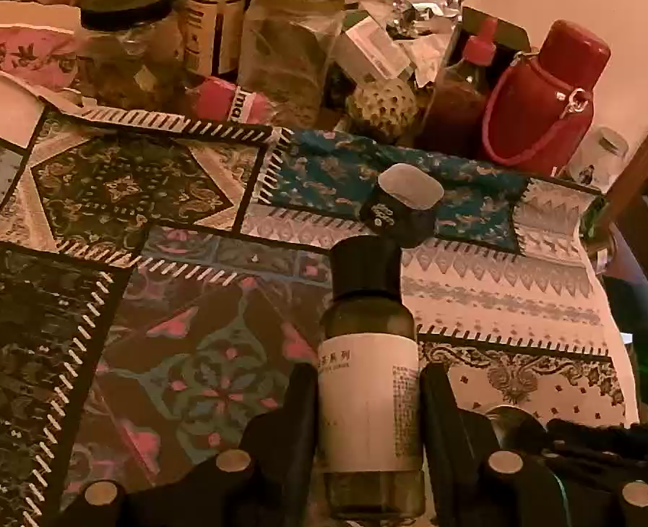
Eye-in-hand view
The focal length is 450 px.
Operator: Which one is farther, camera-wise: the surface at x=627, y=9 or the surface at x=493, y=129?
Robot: the surface at x=627, y=9
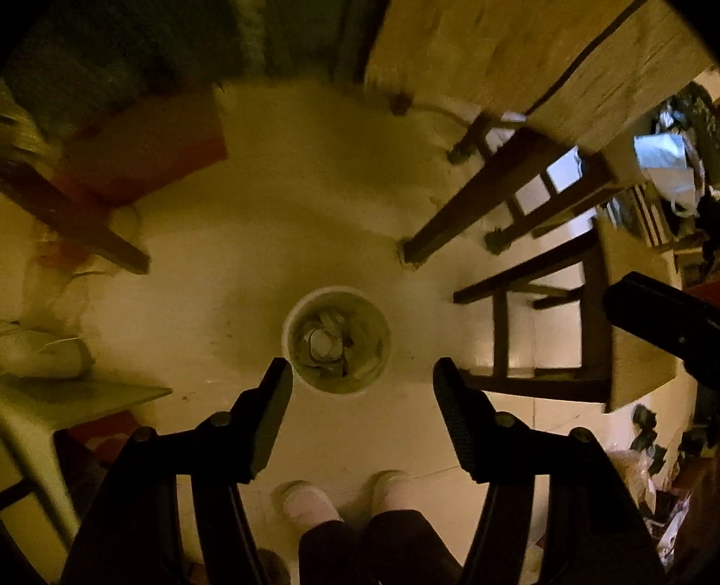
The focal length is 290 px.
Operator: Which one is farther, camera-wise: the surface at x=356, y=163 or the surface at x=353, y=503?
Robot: the surface at x=356, y=163
